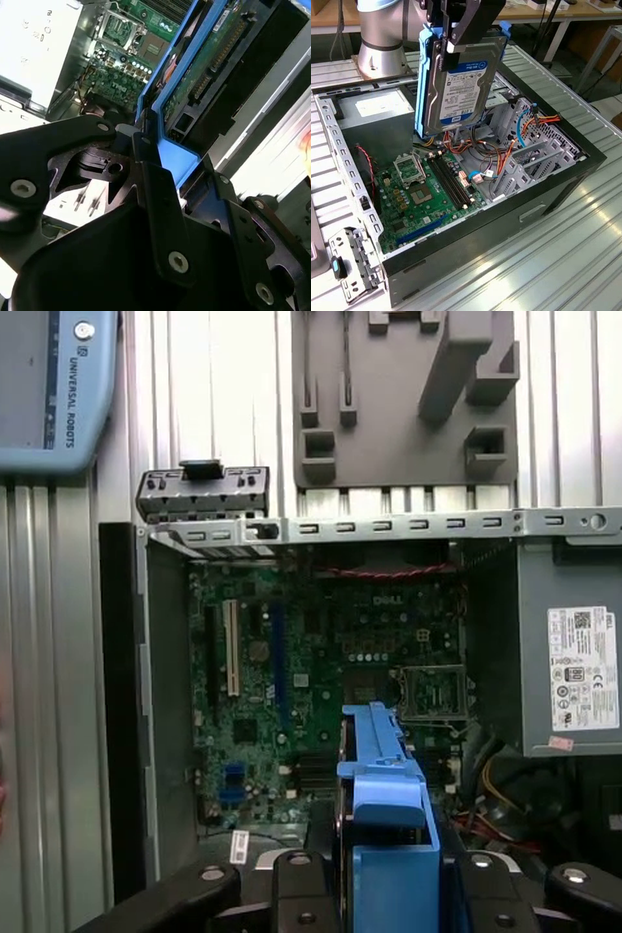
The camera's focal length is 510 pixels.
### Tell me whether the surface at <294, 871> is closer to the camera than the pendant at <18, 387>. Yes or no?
yes

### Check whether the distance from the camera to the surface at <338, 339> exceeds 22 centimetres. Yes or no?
yes

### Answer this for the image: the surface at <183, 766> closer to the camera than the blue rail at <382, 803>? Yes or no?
no

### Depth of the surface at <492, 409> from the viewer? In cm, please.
46.7

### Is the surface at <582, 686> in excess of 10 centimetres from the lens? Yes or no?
yes

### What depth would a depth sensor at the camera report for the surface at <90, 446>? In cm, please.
46.7

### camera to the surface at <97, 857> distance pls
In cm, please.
49.9

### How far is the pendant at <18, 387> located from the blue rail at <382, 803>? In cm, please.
51.2

